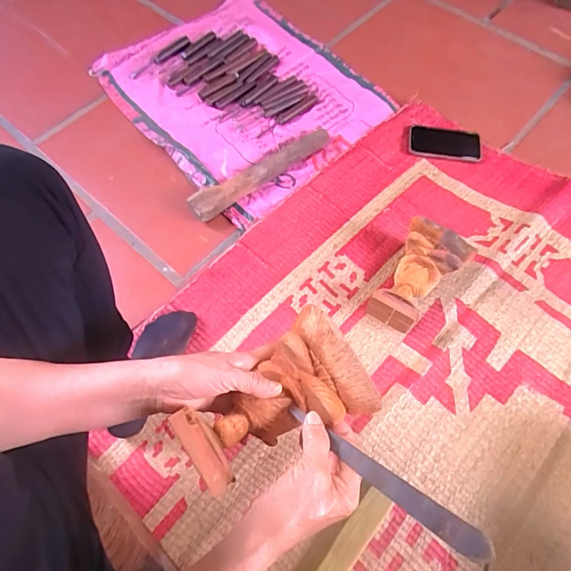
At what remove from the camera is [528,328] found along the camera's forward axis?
2.359ft

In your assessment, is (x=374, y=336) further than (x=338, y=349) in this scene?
Yes

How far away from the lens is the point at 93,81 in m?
0.94

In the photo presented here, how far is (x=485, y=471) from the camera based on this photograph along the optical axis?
62.9cm

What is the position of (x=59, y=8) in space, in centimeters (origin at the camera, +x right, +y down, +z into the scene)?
(-55.9, -68.5, 104.3)

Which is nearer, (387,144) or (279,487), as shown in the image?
(279,487)

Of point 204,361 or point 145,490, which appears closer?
point 204,361

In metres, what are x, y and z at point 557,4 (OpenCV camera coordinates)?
(0.650, -0.670, 1.009)

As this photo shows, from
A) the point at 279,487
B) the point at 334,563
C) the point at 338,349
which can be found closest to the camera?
the point at 279,487

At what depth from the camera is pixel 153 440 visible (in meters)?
0.65

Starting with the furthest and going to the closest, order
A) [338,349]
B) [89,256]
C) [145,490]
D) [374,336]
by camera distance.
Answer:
[374,336] > [145,490] > [89,256] > [338,349]

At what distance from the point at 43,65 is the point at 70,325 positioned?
85.5 centimetres

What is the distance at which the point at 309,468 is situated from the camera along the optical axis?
356 millimetres

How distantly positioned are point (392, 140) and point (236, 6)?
510 mm

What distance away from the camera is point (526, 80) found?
915mm

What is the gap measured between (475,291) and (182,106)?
71.3 cm

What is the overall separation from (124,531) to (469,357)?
57.5 cm

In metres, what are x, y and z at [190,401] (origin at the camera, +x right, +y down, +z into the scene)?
(-0.092, 0.113, 0.410)

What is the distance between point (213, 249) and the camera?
788mm

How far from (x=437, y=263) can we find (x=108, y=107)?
76.3cm

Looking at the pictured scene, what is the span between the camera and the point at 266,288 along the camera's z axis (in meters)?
0.76

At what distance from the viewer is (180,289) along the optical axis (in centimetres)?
76.0

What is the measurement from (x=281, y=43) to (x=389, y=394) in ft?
2.71
